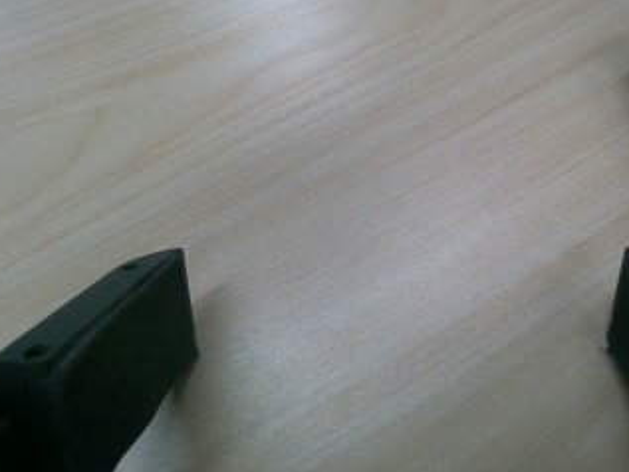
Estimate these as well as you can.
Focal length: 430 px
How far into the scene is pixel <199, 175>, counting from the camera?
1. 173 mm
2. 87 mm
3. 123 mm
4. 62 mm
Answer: 3
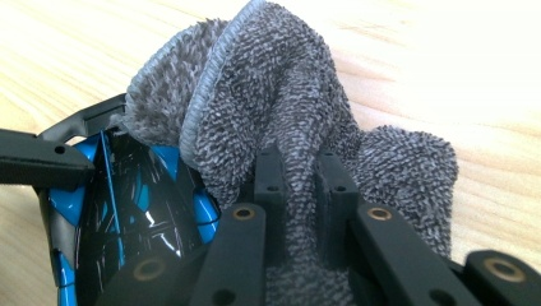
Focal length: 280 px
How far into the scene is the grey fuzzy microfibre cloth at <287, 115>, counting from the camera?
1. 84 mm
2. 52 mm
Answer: 1
